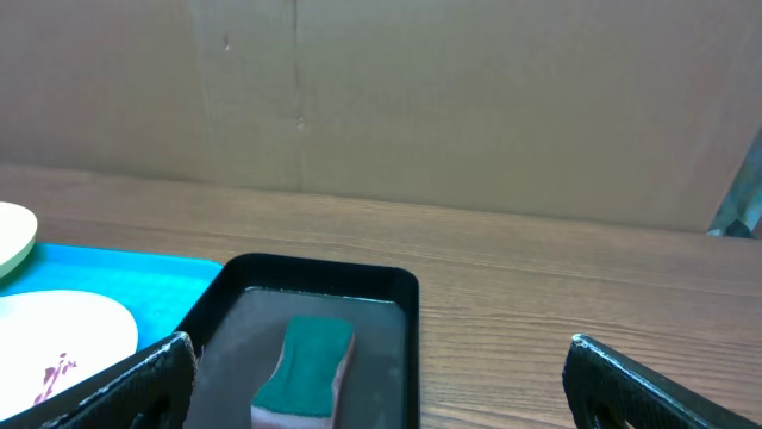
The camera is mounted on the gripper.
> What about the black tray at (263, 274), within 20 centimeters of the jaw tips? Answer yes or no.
No
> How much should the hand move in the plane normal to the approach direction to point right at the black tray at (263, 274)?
11.8 centimeters left, 15.0 centimeters down
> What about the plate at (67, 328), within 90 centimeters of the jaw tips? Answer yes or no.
Yes
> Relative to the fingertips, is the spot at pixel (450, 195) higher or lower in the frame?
Higher
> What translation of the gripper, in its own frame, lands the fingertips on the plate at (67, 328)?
26.3 centimeters left, 15.1 centimeters down, 18.0 centimeters forward
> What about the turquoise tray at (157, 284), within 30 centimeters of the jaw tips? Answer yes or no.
No
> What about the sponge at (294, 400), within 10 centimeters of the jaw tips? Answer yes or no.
No
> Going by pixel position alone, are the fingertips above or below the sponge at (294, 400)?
Above
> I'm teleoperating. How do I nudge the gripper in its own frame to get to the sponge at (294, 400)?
5.5 centimeters left, 14.6 centimeters down, 10.7 centimeters forward
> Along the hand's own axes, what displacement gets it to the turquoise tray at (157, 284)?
22.8 centimeters left, 16.0 centimeters down, 25.6 centimeters forward
